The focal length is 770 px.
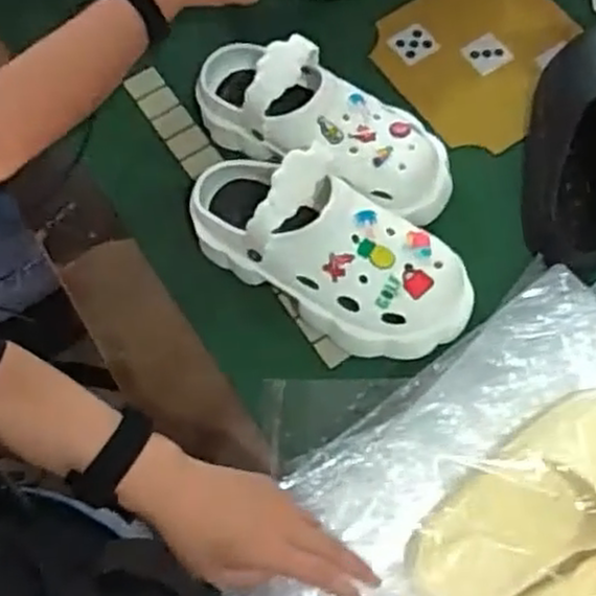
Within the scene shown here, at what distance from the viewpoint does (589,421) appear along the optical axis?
595mm

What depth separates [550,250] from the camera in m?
0.733

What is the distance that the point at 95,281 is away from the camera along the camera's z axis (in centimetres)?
75.2

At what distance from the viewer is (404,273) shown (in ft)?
2.185

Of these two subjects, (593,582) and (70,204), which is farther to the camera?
(70,204)

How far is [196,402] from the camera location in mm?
730

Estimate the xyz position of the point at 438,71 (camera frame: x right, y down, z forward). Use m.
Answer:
(0.153, -0.246, 0.846)

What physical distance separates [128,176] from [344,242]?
0.254 meters

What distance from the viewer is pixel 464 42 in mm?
849

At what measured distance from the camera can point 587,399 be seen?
2.074ft

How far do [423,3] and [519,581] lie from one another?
61.4 cm

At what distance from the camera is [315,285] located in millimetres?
678

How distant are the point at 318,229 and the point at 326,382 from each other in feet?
0.465

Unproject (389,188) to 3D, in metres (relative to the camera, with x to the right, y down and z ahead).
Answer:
(0.084, -0.100, 0.710)

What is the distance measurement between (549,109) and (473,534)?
0.429m

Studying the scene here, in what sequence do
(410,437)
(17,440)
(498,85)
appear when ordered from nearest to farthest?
(17,440) → (410,437) → (498,85)

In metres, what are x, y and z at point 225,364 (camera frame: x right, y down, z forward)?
(-0.071, 0.065, 0.752)

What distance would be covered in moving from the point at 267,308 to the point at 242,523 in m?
0.287

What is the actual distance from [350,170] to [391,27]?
244 mm

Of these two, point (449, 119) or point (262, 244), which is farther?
point (449, 119)

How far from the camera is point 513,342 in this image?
0.650 metres

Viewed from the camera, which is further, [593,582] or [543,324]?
[543,324]

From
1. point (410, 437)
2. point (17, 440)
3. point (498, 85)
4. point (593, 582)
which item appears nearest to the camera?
point (17, 440)
